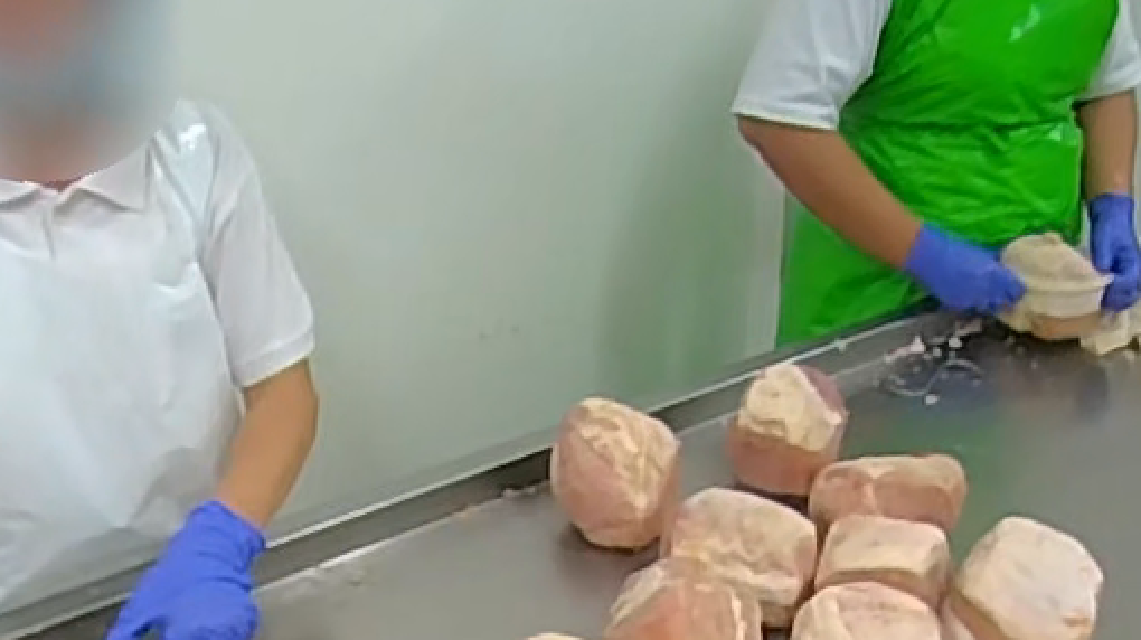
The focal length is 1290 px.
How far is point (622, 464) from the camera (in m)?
1.180
